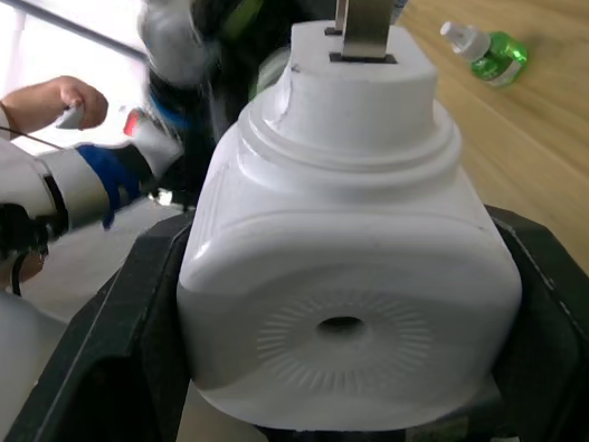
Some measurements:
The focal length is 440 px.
Question: What does the bottle at (485, 54) measure lengthwise? Round it.
Answer: 8 cm, roughly.

Question: I want to know how far the bottle at (485, 54) is from the heater at (349, 275). Round it.
Answer: Roughly 39 cm in a straight line.

Question: How far away from the viewer does the bottle at (485, 54) sit? Round it.
Answer: Approximately 40 cm.

